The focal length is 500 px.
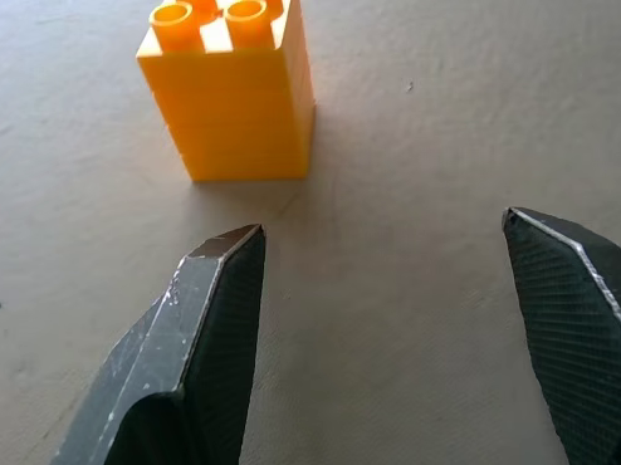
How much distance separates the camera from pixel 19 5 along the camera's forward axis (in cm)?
23.0

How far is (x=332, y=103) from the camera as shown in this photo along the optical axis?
0.151 metres

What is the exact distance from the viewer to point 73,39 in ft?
0.666

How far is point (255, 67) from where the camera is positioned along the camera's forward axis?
112 millimetres

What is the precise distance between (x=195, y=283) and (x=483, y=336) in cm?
5.9

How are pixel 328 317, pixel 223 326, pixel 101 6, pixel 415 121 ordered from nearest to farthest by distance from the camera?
pixel 223 326
pixel 328 317
pixel 415 121
pixel 101 6

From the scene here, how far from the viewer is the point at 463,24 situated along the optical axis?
168 millimetres

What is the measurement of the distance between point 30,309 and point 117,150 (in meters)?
0.055

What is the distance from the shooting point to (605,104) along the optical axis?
13.3 cm

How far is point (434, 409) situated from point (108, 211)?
9.8 cm

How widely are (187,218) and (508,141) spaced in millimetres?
88

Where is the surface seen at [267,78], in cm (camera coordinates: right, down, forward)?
(-1.0, -3.6, 11.4)

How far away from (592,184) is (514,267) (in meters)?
0.043

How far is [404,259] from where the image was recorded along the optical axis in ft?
0.369

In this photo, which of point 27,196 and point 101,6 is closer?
point 27,196

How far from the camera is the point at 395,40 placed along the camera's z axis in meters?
0.168

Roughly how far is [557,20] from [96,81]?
0.541 ft

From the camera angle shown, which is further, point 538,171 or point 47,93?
point 47,93

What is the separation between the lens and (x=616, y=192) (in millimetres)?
114

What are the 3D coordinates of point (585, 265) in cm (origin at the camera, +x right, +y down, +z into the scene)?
(4.0, 0.5, 7.0)

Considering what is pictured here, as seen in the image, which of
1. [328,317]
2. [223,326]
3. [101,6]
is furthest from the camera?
[101,6]

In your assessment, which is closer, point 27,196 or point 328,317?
point 328,317

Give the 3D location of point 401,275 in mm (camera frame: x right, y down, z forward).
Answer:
(20, 10, 110)
